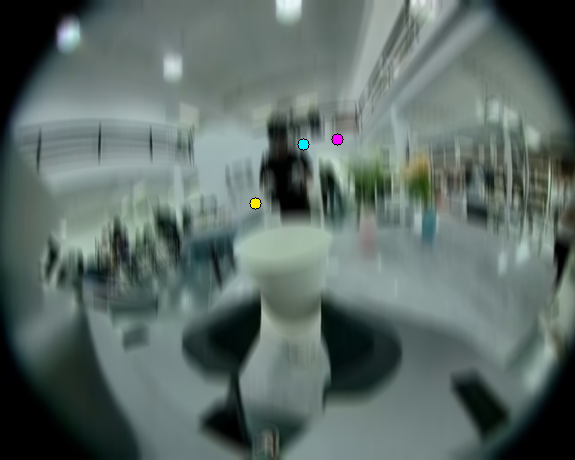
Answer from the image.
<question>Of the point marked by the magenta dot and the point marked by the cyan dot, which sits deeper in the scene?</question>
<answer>the point marked by the magenta dot</answer>
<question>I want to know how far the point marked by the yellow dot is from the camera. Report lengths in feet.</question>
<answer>12.1 ft</answer>
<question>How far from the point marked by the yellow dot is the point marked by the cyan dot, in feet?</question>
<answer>6.8 ft</answer>
